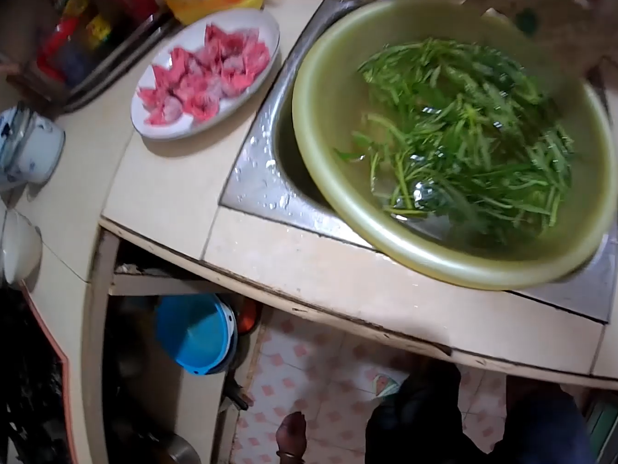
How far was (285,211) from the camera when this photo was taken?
9.54 inches

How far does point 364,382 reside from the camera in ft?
3.206

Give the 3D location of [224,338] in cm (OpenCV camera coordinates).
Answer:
(-24.8, 30.1, 75.2)

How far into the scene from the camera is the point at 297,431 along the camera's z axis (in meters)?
0.479

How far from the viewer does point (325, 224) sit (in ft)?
0.765

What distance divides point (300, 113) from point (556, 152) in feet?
1.015

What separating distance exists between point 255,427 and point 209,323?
1.962 feet

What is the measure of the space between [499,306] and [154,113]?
39.6 centimetres

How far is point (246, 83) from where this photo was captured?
0.797 feet

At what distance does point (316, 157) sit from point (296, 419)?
536mm

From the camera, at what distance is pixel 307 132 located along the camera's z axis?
0.817 ft

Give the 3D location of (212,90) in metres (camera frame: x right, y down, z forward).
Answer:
(-0.103, -0.147, 0.256)

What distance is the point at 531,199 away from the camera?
0.238 metres

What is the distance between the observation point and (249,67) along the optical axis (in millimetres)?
248

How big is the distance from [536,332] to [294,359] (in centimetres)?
99.8

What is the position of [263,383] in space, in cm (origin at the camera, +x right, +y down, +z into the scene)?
(-20.1, 62.2, 104.7)

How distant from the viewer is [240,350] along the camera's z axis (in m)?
1.075

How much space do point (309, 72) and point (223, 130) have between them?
0.106 metres
